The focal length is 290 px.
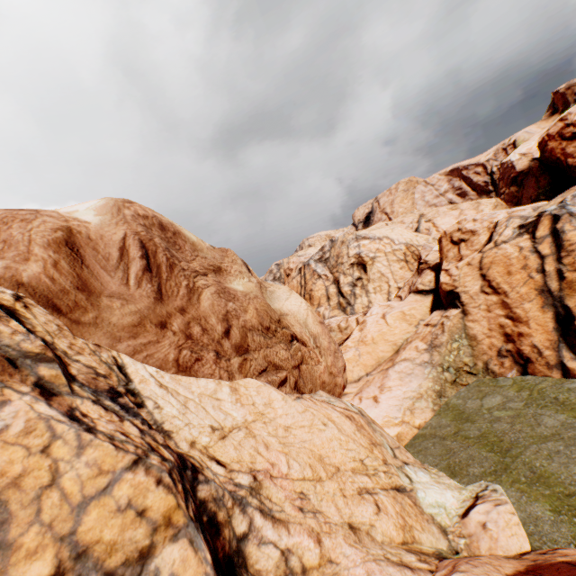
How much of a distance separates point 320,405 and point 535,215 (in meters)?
14.6

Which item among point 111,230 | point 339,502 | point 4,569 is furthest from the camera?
point 111,230

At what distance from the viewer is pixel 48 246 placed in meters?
7.95

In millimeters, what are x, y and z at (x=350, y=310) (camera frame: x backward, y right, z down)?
(-33219, 7215, 2647)

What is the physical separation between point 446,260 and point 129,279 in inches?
746

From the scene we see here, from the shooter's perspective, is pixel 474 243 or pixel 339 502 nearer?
pixel 339 502

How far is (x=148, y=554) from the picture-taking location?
391 cm

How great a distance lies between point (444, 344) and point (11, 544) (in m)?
17.1

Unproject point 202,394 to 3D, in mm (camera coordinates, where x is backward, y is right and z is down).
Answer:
(-8852, -2614, 3278)

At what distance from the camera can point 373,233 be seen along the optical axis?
116 feet

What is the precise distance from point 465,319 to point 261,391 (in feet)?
40.9

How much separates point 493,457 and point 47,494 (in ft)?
38.5

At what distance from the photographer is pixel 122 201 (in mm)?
10867

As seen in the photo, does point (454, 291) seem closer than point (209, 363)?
No

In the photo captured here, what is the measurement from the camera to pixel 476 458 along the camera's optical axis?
975 centimetres

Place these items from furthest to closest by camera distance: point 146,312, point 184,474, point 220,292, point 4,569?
point 220,292 > point 146,312 > point 184,474 > point 4,569

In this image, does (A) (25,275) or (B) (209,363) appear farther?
(B) (209,363)

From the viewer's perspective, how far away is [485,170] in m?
66.6

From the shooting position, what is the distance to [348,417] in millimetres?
10844

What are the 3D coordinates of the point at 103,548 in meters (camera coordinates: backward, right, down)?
(-3.70, -2.36, 3.35)

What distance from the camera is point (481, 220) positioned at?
59.9ft

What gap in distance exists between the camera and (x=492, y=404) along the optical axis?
12477mm

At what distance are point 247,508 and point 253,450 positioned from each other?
1697 mm
